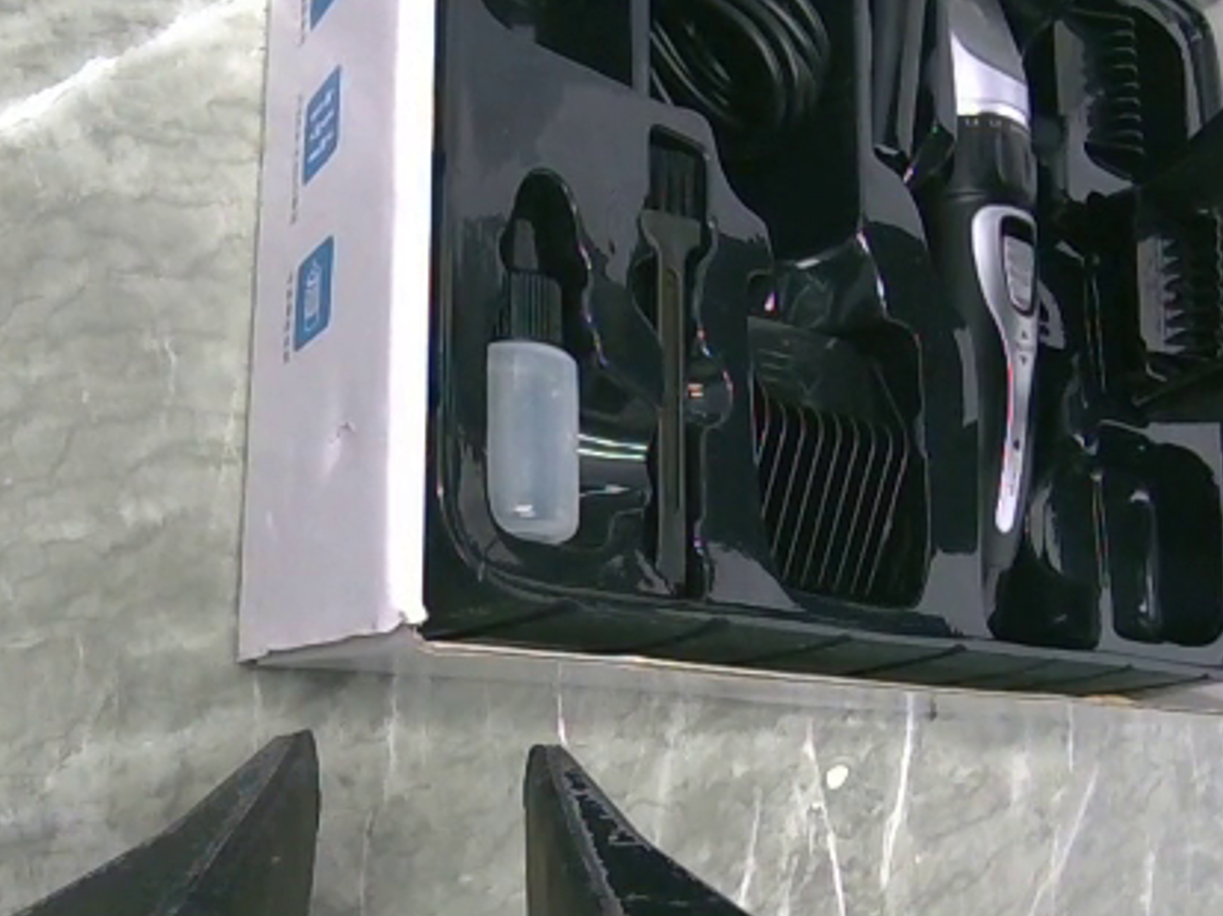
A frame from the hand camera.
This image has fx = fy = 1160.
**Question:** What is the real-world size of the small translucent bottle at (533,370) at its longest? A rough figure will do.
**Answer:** About 52 millimetres.

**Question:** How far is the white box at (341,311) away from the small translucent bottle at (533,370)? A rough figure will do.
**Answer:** They're about 32 millimetres apart.

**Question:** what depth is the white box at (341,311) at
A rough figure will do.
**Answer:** Estimated at 180 millimetres.

